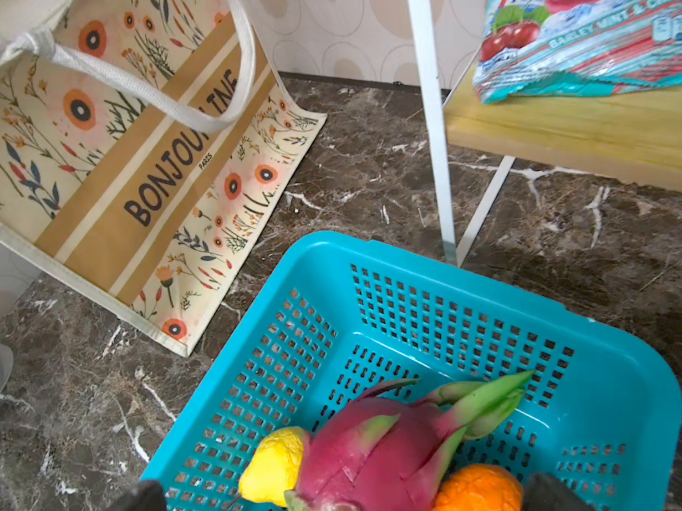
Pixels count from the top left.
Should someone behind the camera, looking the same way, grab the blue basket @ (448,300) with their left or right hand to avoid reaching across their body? right
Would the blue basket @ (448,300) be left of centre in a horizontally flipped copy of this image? yes
